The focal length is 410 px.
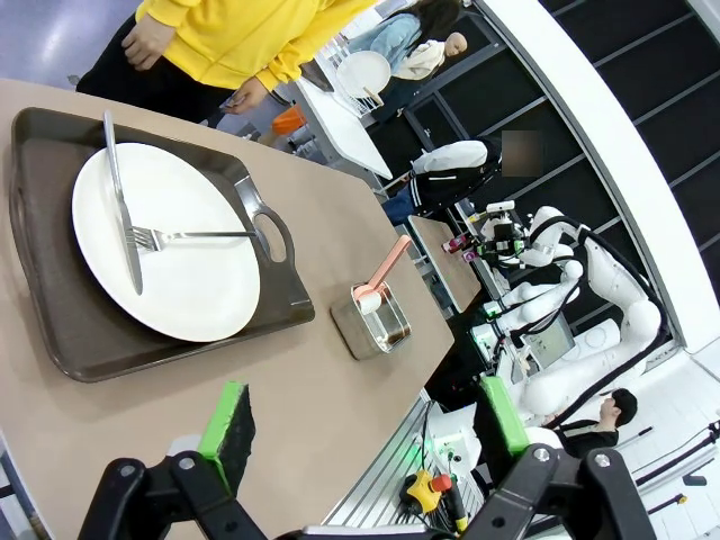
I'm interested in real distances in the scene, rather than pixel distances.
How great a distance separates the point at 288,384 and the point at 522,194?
4.118m

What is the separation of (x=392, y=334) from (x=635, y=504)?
2.375ft

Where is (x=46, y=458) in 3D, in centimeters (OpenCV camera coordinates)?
(-22.3, 13.0, 21.0)

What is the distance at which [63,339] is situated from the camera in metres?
0.270

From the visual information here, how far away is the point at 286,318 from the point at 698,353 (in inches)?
174.98

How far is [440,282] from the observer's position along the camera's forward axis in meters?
2.118

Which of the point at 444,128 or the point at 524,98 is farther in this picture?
the point at 444,128

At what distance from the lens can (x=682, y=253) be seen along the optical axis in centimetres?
325.7

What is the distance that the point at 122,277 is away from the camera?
339mm

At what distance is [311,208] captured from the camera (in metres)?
0.822

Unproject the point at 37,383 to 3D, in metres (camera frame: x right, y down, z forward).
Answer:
(-0.242, 0.081, 0.233)

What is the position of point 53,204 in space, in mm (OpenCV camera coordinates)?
(-293, -69, 311)

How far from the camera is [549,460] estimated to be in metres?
0.094

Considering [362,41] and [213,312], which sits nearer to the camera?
[213,312]

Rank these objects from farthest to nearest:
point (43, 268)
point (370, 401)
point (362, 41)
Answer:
point (362, 41)
point (370, 401)
point (43, 268)

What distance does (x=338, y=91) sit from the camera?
5.414 ft

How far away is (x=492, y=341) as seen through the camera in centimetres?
219.4

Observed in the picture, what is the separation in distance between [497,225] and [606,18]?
3886 mm

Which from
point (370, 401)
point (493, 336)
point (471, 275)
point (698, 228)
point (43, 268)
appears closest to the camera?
point (43, 268)

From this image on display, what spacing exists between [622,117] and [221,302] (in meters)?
4.328

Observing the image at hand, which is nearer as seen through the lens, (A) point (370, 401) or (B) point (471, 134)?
(A) point (370, 401)

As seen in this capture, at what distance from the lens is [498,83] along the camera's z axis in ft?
12.733

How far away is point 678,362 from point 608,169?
2.138 m
